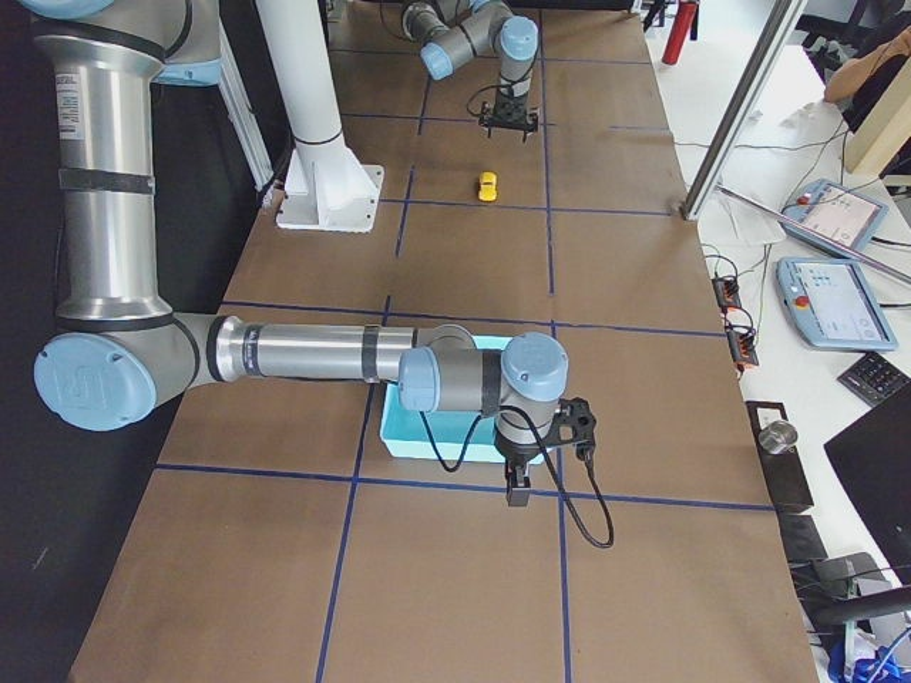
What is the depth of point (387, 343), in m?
0.72
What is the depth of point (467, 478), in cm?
102.8
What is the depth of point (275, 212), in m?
1.45
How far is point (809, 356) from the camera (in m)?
1.31
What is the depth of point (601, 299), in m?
1.28
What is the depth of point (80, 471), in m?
0.96
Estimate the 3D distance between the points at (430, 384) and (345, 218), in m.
0.95
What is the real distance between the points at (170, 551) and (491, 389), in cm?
73.9
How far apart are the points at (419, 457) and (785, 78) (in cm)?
209.6
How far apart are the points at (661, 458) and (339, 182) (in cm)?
102.7
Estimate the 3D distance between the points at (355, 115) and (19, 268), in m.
1.18
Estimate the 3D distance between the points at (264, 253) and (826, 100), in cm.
207.3
